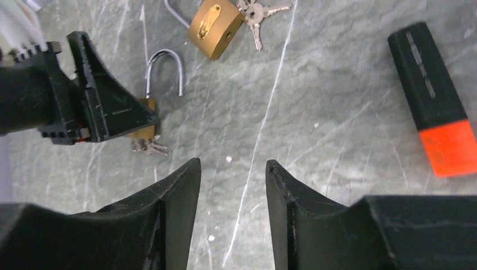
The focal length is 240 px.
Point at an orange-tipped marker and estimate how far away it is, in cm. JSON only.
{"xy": [439, 115], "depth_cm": 15.7}
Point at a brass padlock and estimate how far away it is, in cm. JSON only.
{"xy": [219, 18], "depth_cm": 24.3}
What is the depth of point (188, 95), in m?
0.29
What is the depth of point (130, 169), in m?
0.34
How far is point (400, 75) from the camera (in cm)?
17.6
